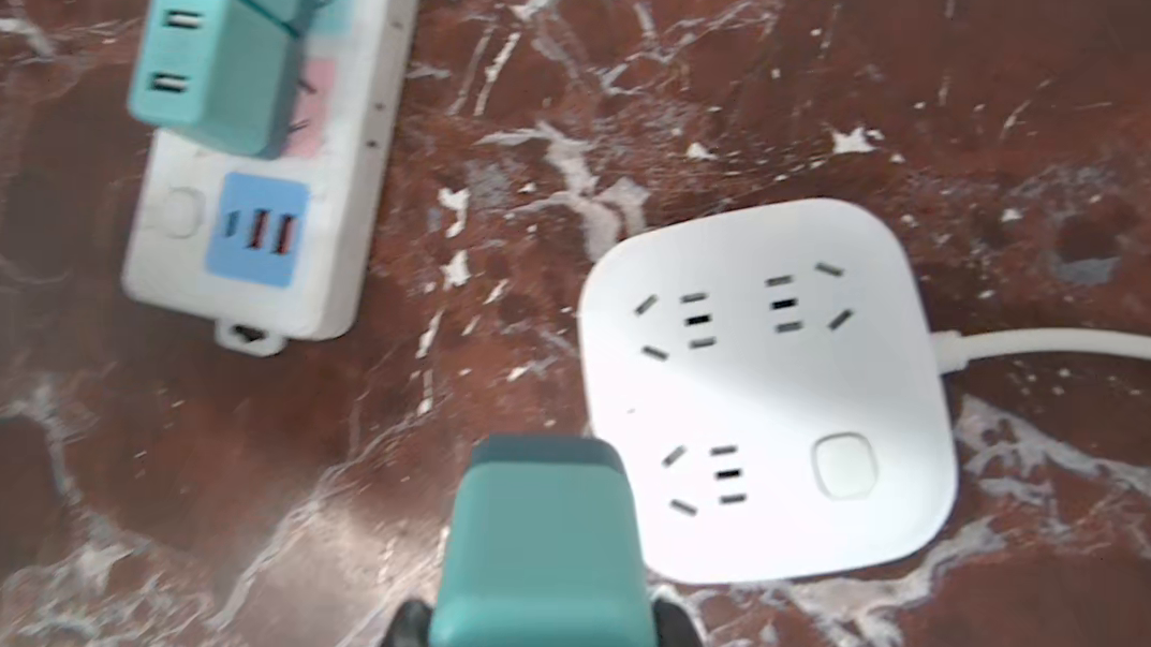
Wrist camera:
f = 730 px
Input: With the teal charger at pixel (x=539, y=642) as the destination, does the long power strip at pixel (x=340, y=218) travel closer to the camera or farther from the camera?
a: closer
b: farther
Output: a
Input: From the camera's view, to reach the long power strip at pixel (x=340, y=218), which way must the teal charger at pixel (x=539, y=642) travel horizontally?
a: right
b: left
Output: b
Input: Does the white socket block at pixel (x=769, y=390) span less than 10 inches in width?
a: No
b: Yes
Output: b
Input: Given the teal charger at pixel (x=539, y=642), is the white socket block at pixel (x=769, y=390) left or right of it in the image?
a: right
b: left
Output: a
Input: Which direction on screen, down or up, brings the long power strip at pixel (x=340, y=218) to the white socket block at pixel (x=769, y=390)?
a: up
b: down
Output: b
